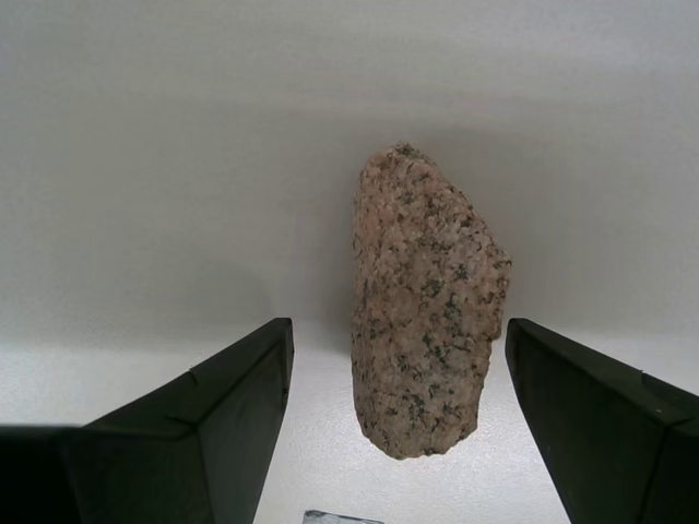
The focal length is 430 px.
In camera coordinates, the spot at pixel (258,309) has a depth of 4.9 inches.
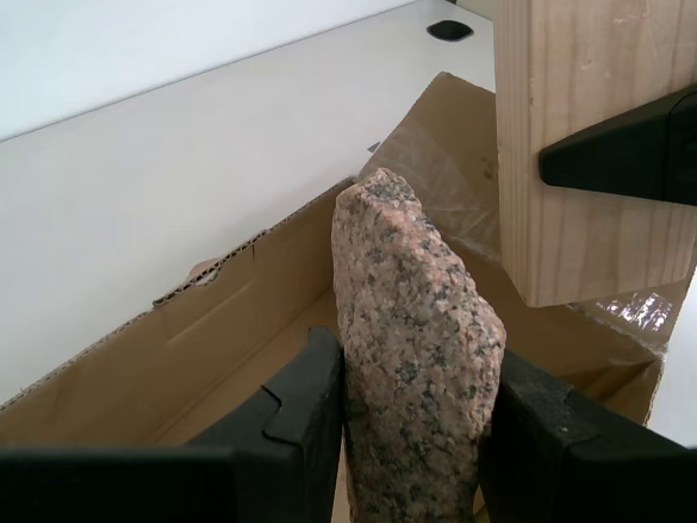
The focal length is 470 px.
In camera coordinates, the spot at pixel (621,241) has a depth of 5.4 inches.
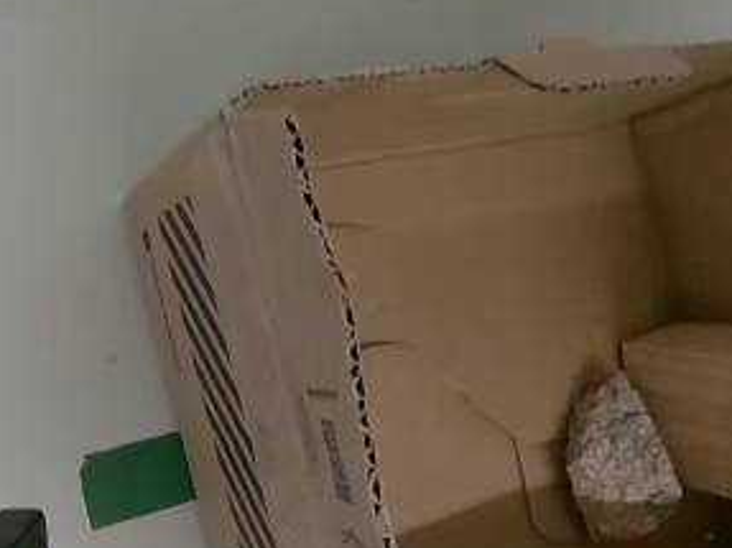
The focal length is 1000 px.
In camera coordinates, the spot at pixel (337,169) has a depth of 15.2 inches.
